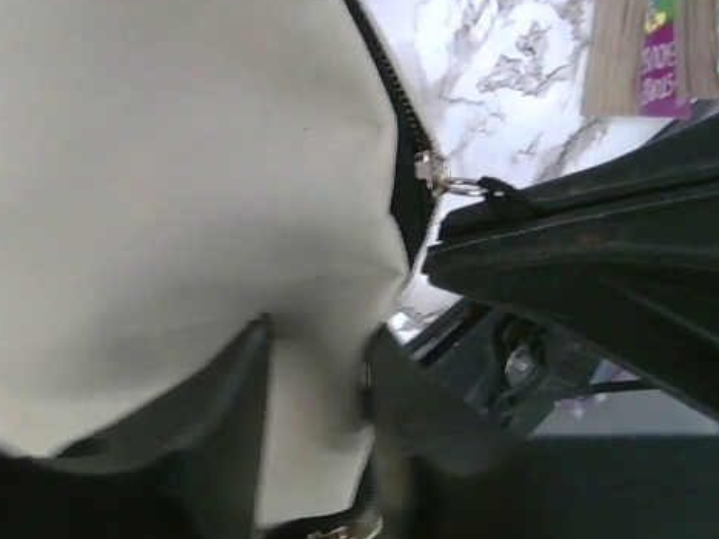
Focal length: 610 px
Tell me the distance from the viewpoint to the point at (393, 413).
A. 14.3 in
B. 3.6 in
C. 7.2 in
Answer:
B. 3.6 in
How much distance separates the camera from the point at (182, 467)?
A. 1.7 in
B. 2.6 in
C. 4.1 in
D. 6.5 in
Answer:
B. 2.6 in
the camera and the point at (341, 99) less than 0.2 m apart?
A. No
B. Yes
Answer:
B. Yes
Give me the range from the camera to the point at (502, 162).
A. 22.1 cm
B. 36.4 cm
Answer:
B. 36.4 cm
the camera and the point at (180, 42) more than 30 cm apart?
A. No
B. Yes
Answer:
A. No
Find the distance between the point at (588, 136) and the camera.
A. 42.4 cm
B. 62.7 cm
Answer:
A. 42.4 cm
